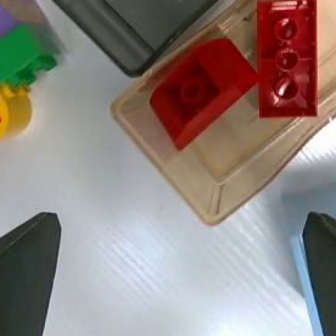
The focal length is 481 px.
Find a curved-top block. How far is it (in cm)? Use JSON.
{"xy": [200, 92], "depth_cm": 26.4}
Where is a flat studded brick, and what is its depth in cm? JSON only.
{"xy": [287, 56], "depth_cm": 26.3}
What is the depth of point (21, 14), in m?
0.257
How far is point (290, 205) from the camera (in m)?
0.288
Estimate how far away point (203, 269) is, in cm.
31.4
